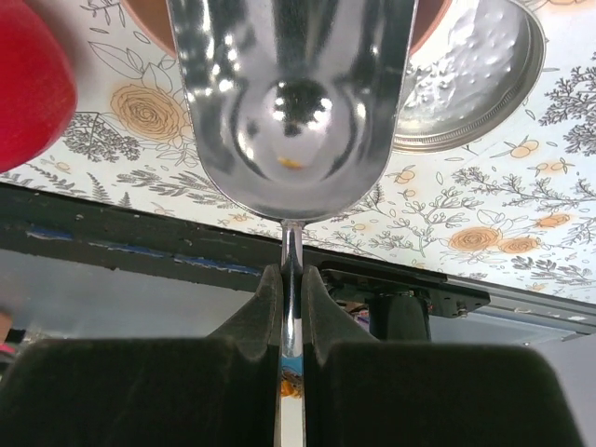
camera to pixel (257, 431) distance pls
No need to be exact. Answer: 6 cm
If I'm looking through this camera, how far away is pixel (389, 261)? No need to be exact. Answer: 34 cm
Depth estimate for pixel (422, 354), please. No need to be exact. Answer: 3 cm
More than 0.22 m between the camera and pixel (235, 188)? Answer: No
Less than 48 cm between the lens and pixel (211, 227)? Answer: Yes
